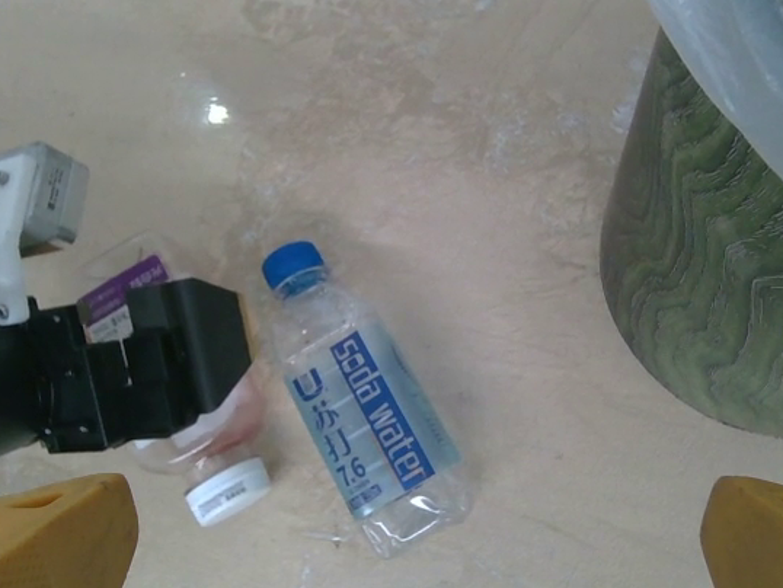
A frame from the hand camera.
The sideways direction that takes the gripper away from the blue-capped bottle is right.
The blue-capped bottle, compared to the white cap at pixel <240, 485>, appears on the right side in the image.
